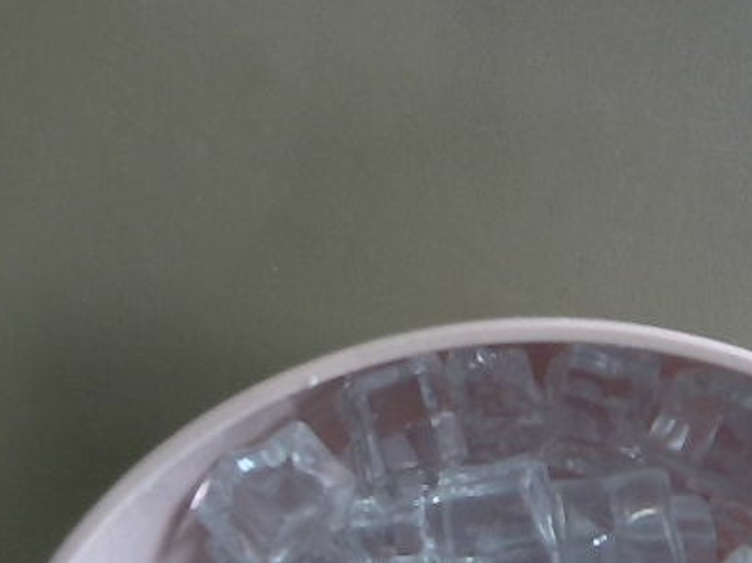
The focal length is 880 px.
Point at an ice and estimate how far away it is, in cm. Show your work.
Pixel: (279, 491)
Endpoints: (210, 537), (333, 457)
Size in pixels = √((333 - 210)² + (537 - 457)²) = 147 px
Physical size ≈ 3.1 cm
Distance from the camera = focal length · physical size / size in pixels = 880 · 3.1 / 147 = 18.6 cm
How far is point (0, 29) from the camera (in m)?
0.235
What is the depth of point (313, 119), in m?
0.235
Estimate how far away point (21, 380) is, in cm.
24.8
